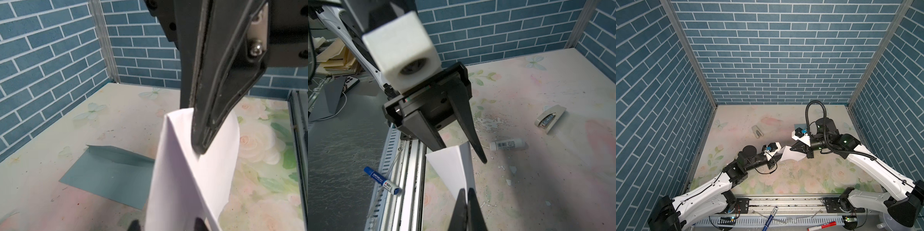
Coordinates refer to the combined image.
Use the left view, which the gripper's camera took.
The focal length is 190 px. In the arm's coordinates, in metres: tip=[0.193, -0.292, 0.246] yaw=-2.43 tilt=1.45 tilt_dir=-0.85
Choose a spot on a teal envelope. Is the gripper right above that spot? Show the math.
Teal envelope: pixel (107, 176)
Where the gripper would land: (163, 227)
Gap right in the picture: about -0.151 m
Gap up in the picture: about 0.246 m
Picture right, in the arm's axes = (cos(yaw), sin(yaw)) = (cos(-2.43), sin(-2.43)) = (-0.757, -0.653)
Picture up, in the arm's axes = (-sin(yaw), cos(yaw)) = (0.653, -0.757)
Move = gap right * picture right + gap up * picture up = -0.151 * (-0.757, -0.653) + 0.246 * (0.653, -0.757) = (0.275, -0.088) m
Target = tip + move = (0.193, -0.292) + (0.275, -0.088) = (0.468, -0.380) m
Distance to move = sqrt(0.275^2 + (-0.088)^2) = 0.289 m
Lined up (within 0.02 m)? 0.289 >= 0.02, so no
